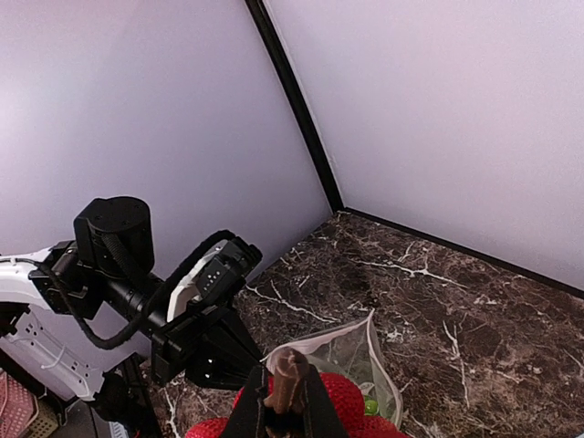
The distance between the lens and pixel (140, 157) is sixty-two centimetres.
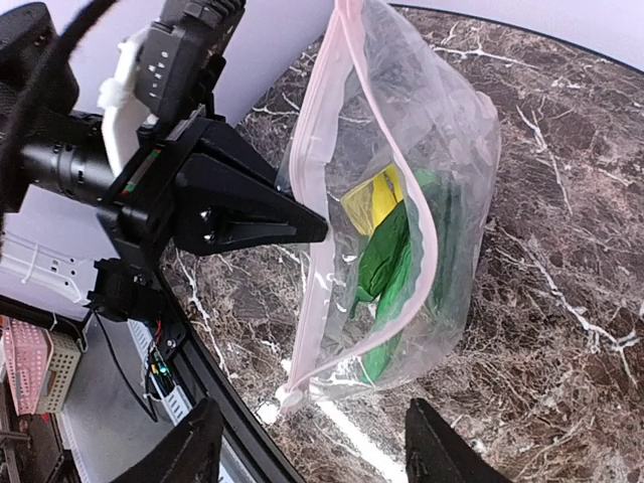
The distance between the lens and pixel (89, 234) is sixty centimetres.
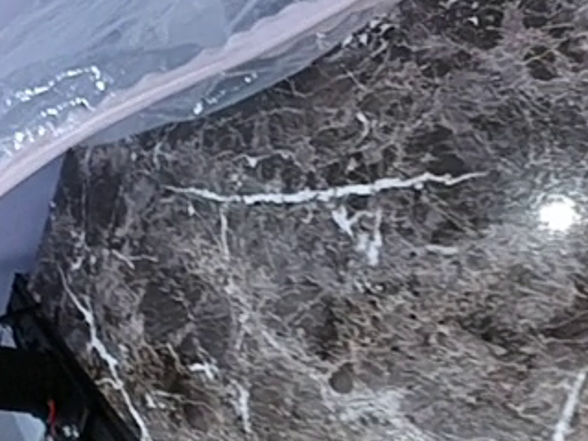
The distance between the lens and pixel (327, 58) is thirty-seven centimetres.
